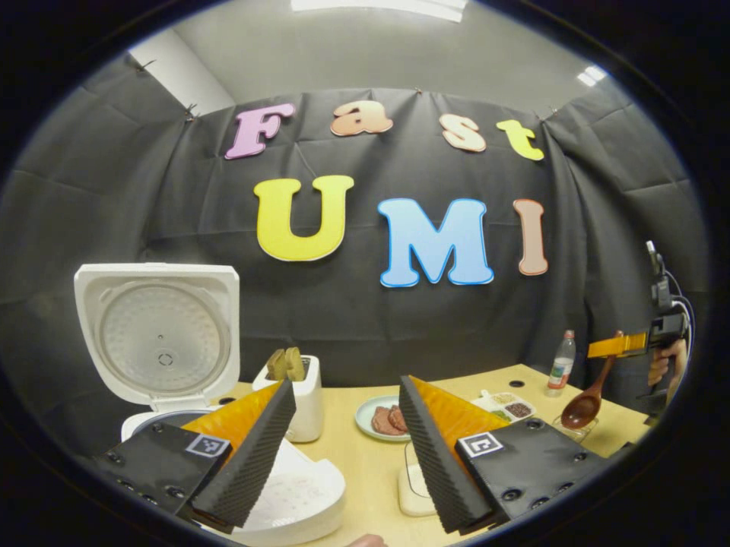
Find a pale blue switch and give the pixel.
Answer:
no pale blue switch in this image
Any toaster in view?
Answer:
yep
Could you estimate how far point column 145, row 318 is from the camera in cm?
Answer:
22
